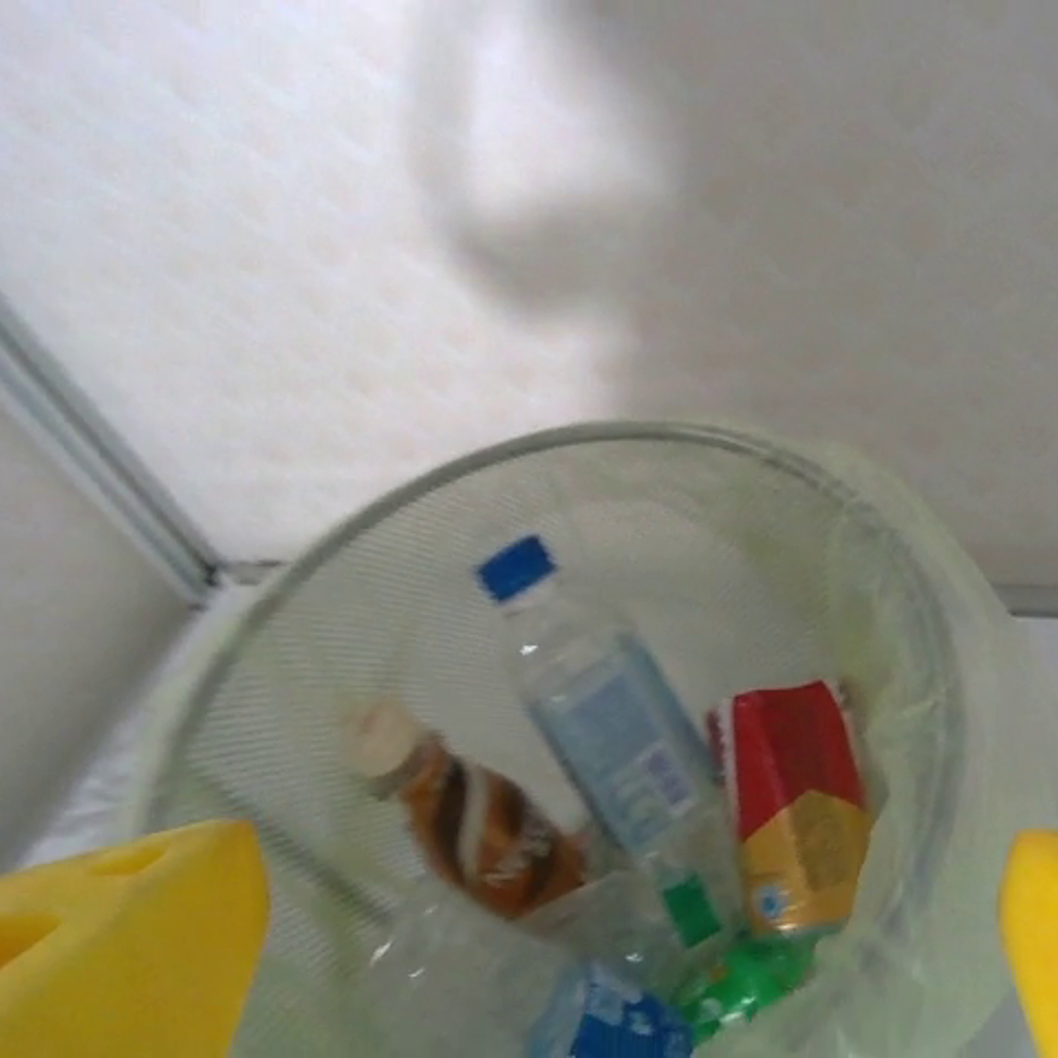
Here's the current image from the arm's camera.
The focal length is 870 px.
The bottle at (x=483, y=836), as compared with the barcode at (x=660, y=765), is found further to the left in the image.
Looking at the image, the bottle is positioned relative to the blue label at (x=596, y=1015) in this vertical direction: up.
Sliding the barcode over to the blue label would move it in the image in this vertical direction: down.
